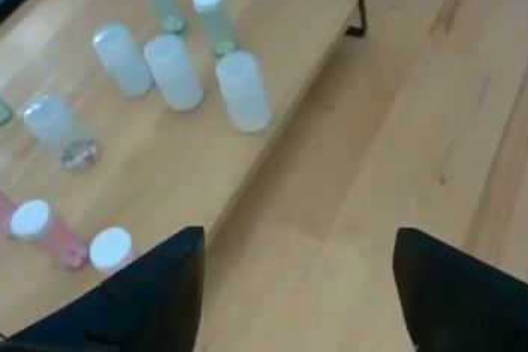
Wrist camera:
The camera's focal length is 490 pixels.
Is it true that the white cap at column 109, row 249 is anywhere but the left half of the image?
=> no
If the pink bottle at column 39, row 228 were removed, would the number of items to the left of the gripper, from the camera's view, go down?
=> yes
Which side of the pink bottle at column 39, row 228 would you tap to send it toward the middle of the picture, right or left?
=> left
